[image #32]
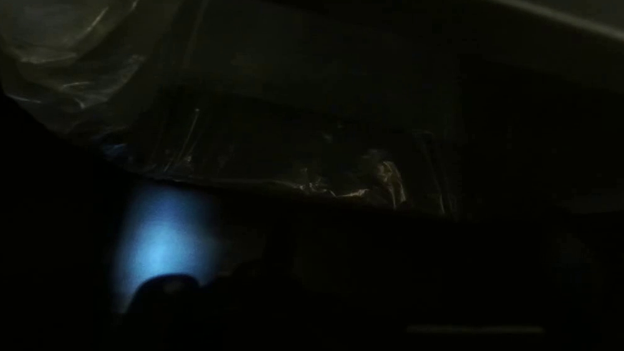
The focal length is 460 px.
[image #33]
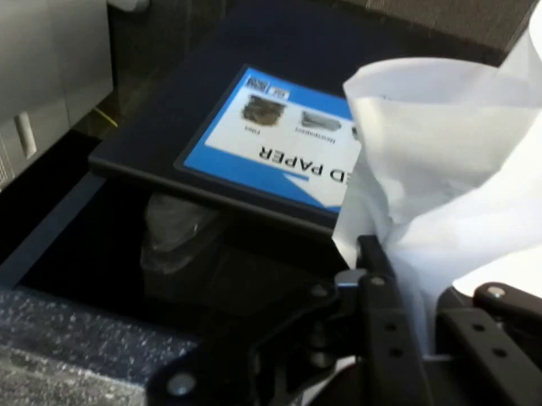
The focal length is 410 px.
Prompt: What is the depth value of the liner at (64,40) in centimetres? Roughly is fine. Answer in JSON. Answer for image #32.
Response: {"answer_cm": 18}

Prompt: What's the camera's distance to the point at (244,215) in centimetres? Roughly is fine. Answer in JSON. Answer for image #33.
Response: {"answer_cm": 39}

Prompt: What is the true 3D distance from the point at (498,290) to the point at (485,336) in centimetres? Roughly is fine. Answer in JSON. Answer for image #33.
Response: {"answer_cm": 3}

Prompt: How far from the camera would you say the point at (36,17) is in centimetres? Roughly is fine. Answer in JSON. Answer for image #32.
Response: {"answer_cm": 16}

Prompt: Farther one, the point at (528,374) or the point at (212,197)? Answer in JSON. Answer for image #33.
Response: {"answer": "point at (212,197)"}

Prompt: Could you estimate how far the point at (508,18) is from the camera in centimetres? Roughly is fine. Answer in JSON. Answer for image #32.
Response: {"answer_cm": 9}

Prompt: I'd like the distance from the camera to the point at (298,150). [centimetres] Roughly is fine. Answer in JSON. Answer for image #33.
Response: {"answer_cm": 44}

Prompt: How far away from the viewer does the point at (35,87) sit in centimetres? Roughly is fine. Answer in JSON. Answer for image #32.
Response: {"answer_cm": 21}

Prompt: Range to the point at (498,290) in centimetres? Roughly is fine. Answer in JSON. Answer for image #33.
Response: {"answer_cm": 11}

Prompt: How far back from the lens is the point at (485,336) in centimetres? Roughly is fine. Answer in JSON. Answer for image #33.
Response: {"answer_cm": 9}

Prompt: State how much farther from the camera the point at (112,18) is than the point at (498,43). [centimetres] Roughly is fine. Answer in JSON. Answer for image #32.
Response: {"answer_cm": 9}

